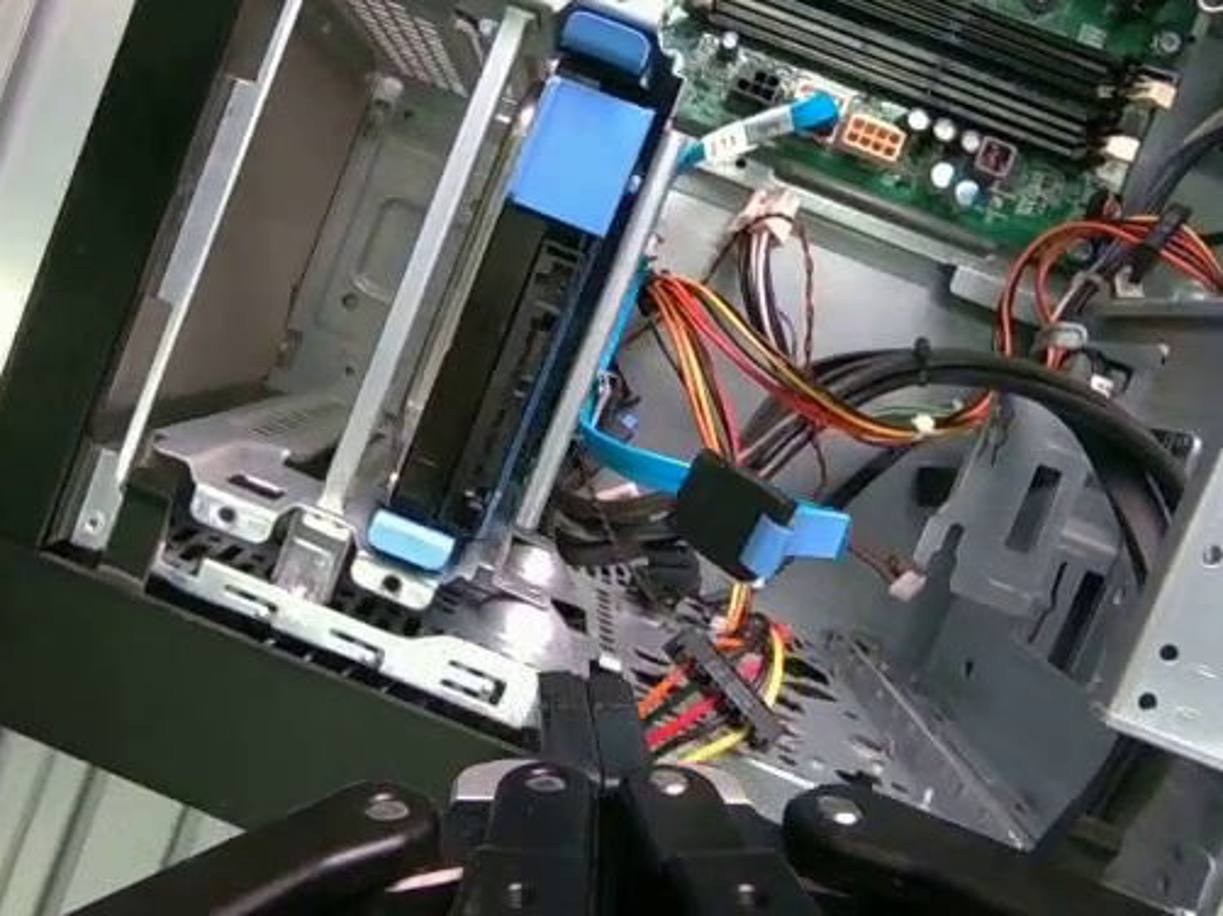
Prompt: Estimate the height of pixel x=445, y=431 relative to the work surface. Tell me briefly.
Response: Relative to the work surface, the height of pixel x=445, y=431 is 15.0 centimeters.

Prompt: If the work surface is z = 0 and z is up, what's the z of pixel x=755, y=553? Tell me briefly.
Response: Pixel x=755, y=553 is 20.6 centimeters above the work surface.

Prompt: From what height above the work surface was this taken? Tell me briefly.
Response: The lens's height over the work surface is 34.3 centimeters.

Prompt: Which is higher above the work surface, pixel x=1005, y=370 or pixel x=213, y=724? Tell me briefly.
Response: Of pixel x=1005, y=370 and pixel x=213, y=724, pixel x=213, y=724 is higher.

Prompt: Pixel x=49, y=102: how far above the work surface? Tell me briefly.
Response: Measured up from the work surface, pixel x=49, y=102 is at 0.0 centimeters.

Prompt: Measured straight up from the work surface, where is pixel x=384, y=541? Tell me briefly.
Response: Measured up from the work surface, pixel x=384, y=541 is at 16.1 centimeters.

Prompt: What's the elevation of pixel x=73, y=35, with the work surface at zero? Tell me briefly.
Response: Relative to the work surface, the height of pixel x=73, y=35 is 0.0 centimeters.

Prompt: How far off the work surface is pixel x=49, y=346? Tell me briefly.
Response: Measured up from the work surface, pixel x=49, y=346 is at 17.2 centimeters.

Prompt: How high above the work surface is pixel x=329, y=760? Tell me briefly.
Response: Measured up from the work surface, pixel x=329, y=760 is at 17.0 centimeters.

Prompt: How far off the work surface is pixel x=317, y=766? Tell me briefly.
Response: Relative to the work surface, the height of pixel x=317, y=766 is 17.0 centimeters.

